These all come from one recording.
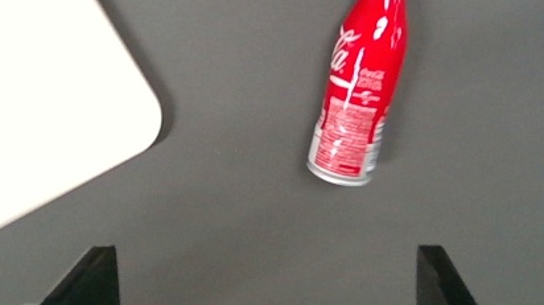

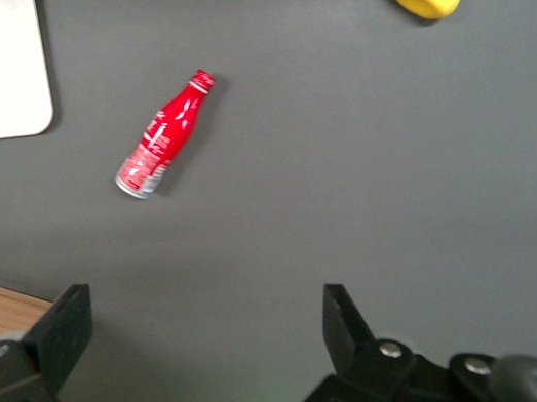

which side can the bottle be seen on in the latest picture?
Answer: left
